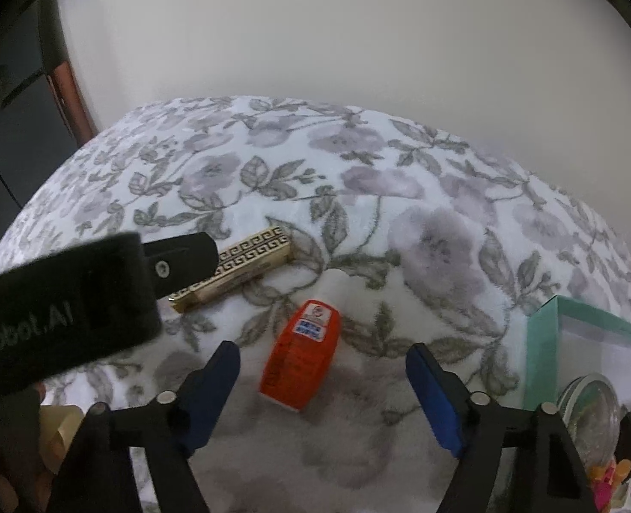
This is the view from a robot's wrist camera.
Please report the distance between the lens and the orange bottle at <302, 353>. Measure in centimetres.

10.8 cm

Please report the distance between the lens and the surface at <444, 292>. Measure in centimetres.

14.2 cm

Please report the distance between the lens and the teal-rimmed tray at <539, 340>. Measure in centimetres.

10.4 cm

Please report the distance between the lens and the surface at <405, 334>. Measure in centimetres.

13.0 cm

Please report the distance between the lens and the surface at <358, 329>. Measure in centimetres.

13.3 cm

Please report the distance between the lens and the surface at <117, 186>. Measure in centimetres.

24.3 cm

